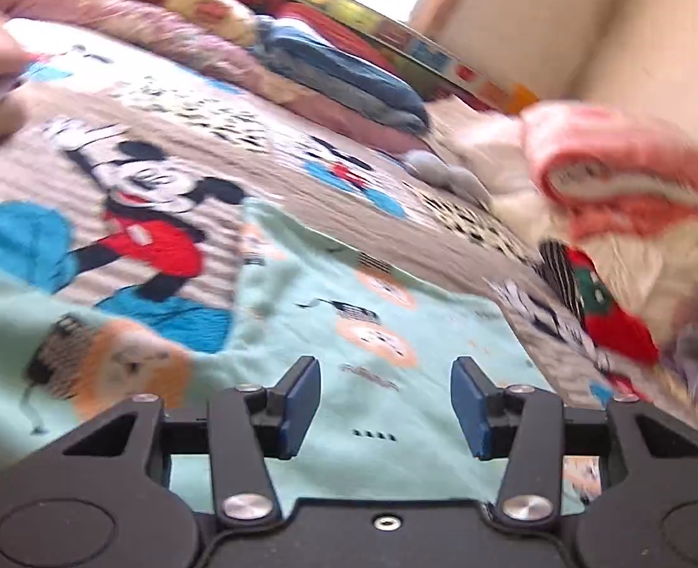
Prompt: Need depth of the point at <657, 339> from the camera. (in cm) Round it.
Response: About 81 centimeters.

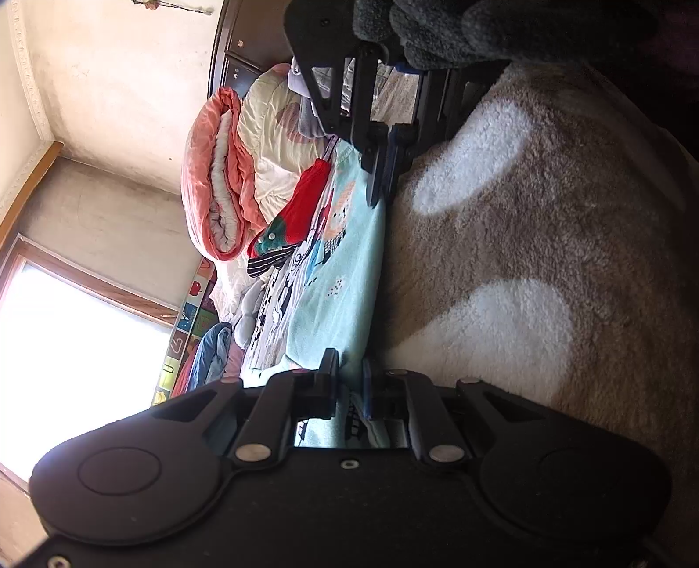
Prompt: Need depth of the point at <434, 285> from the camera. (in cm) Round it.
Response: About 14 centimeters.

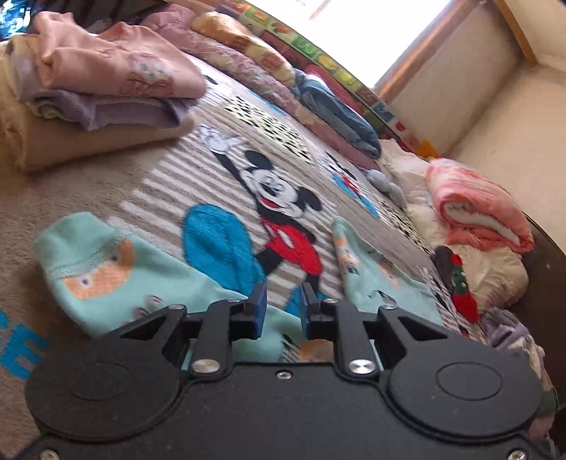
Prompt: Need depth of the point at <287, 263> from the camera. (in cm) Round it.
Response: About 29 centimeters.

